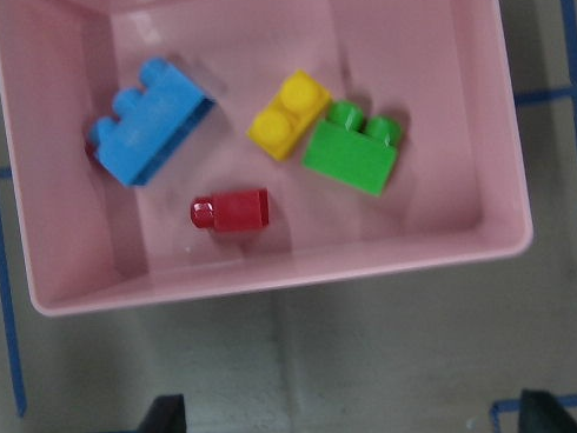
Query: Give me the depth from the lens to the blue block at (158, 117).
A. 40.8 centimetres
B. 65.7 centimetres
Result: A
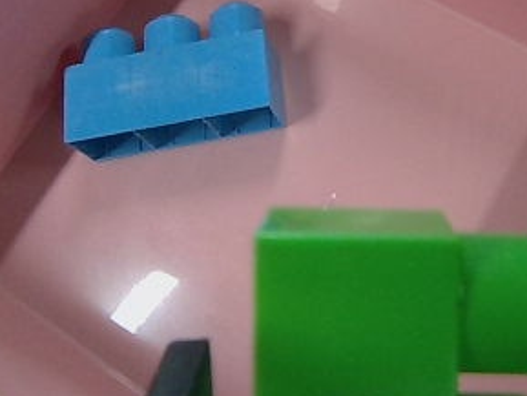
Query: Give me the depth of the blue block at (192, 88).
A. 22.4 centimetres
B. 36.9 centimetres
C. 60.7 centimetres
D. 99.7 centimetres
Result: B
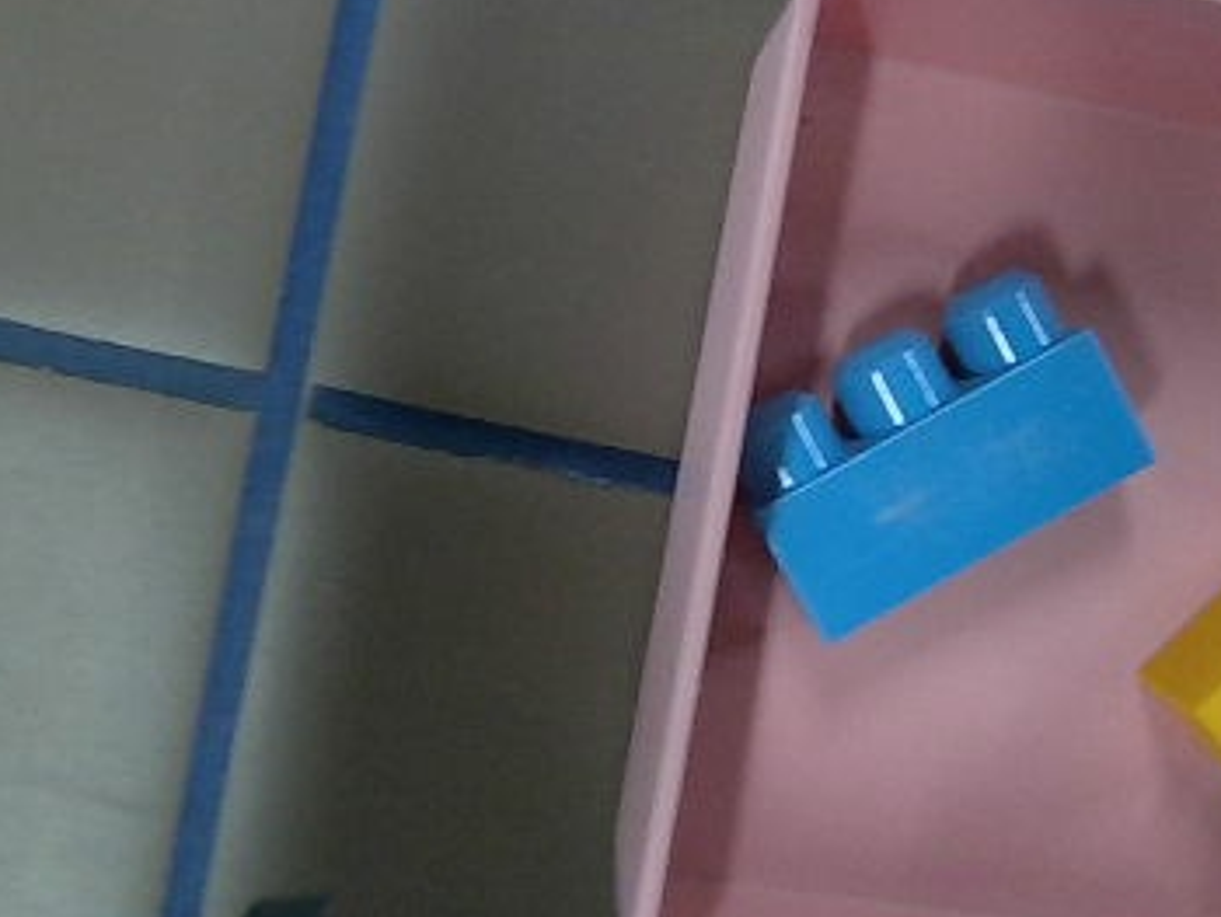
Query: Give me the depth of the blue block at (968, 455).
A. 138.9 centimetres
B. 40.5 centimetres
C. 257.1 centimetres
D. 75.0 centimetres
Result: B
